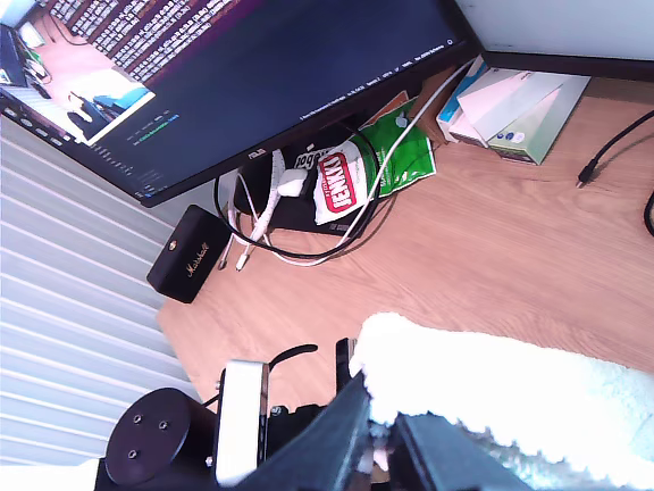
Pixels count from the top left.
width of the small black speaker near column 195, row 244? No need to be exact.
=> 88 mm.
Check the length of the small black speaker near column 195, row 244. No need to be exact.
=> 158 mm.
